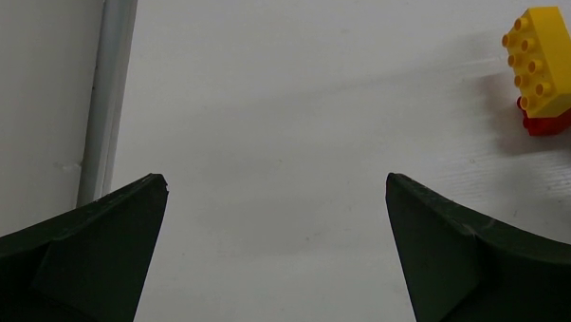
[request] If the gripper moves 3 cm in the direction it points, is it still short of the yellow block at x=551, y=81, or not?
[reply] Yes
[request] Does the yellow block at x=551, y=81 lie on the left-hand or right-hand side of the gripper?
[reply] Right
